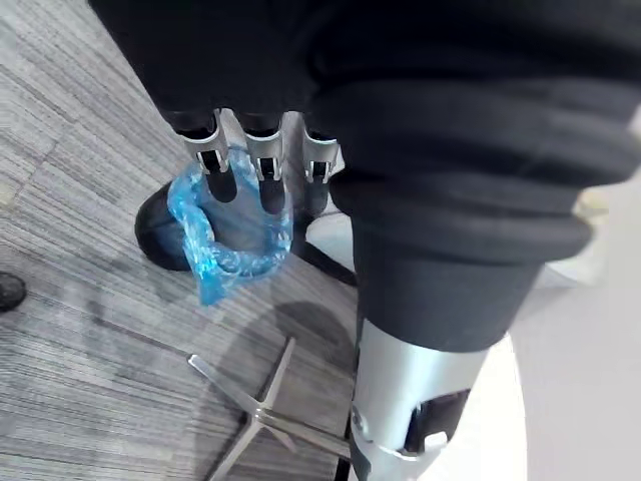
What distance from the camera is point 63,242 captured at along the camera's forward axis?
515 mm

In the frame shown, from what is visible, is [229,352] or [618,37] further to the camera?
[229,352]

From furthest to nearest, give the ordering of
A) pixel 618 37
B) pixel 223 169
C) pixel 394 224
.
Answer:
pixel 223 169 → pixel 394 224 → pixel 618 37

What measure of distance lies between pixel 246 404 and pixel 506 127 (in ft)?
2.731

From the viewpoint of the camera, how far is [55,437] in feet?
1.644

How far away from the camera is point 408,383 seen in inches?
3.10

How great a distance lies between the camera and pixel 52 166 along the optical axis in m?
0.506

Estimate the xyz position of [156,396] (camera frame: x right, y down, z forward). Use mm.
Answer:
(-345, 294, 616)

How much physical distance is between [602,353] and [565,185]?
1.053 metres

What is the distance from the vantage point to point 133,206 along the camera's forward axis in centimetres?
59.1

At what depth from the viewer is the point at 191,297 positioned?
2.220 ft

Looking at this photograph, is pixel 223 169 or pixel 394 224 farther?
pixel 223 169

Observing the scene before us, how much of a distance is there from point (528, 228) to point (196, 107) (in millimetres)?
88

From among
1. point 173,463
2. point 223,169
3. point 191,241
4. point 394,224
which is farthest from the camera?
point 173,463

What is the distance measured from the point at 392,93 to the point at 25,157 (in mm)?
666

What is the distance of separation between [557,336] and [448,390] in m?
1.049

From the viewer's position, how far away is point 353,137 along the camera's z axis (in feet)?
0.200

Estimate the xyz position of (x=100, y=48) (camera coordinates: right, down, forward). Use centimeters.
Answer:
(-42.0, -37.4, 56.0)

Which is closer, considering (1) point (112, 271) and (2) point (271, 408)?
(1) point (112, 271)

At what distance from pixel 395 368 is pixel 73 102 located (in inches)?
27.72

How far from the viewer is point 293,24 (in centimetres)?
5.6

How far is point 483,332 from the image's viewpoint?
0.072m

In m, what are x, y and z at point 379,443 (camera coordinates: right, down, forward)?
(0.015, 0.057, 0.090)
